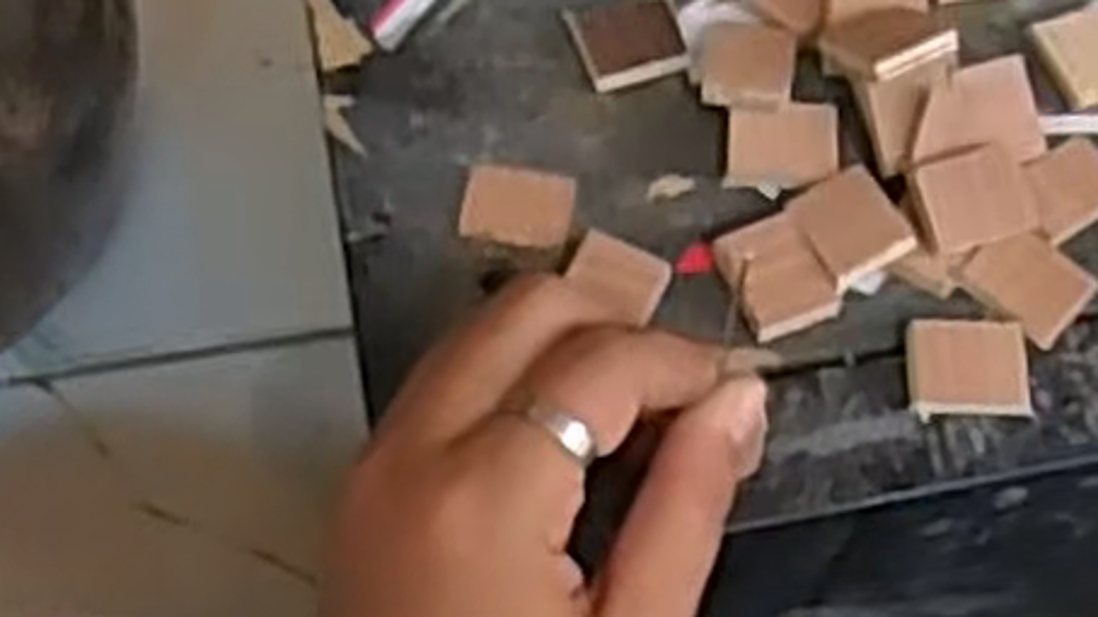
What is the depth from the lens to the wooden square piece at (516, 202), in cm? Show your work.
Opposite edges: (459, 208), (576, 208)
Real size across the line of sight ≈ 2.6 cm
Size in the image = 576 − 459 = 117 px
Focal length ≈ 1800 px
Depth = focal length × real size / size in the image = 1800 × 2.6 / 117 = 40.0 cm
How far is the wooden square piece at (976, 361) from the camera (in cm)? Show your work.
Opposite edges: (905, 367), (1030, 367)
Real size across the line of sight ≈ 2.7 cm
Size in the image = 1030 − 905 = 125 px
Depth = focal length × real size / size in the image = 1800 × 2.7 / 125 = 38.9 cm
